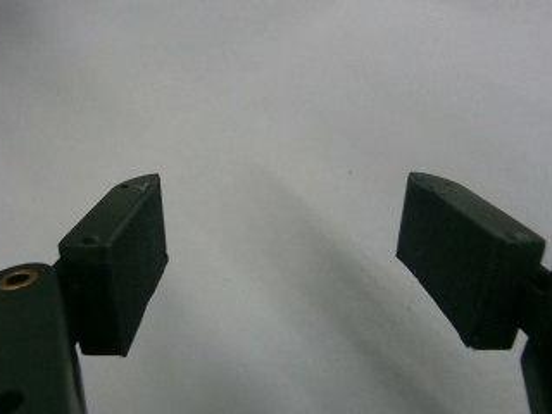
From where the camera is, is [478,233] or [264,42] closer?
[478,233]

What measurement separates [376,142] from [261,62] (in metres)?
0.08

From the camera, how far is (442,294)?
0.287 feet

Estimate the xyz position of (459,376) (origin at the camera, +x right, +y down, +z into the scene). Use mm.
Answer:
(57, 53, 120)

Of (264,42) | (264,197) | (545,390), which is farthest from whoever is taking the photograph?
(264,42)

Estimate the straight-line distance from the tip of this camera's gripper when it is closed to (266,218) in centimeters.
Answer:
4.3

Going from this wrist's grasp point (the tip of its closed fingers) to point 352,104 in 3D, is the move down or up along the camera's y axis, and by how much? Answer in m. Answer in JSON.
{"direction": "up", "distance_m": 0.054}

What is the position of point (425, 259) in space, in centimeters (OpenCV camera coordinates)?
(3.7, 1.3, 9.4)

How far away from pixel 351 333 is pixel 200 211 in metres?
0.08

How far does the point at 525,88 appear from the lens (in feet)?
0.54

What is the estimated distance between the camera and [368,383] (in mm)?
123

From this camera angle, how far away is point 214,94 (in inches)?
7.48

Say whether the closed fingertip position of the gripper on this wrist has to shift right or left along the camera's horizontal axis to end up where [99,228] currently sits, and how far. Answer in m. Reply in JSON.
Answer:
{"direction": "left", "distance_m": 0.039}

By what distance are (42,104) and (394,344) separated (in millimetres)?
217

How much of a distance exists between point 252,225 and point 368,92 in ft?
0.27

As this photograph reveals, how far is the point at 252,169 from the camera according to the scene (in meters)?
0.17

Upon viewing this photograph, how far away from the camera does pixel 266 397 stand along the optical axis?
0.409ft

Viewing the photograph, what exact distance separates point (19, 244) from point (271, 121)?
0.13 meters

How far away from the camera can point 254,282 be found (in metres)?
0.14

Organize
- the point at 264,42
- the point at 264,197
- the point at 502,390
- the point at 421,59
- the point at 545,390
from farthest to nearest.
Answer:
the point at 264,42, the point at 421,59, the point at 264,197, the point at 502,390, the point at 545,390

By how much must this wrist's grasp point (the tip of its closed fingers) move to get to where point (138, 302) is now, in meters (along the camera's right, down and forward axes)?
(-0.035, 0.016, -0.027)

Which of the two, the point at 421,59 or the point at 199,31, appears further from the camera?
the point at 199,31

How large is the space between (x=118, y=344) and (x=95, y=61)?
19.7 centimetres

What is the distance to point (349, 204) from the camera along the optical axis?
152 mm

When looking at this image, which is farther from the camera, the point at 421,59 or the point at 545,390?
the point at 421,59

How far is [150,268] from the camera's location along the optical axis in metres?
0.09

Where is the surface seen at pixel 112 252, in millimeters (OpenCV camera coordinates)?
(-31, 9, 71)
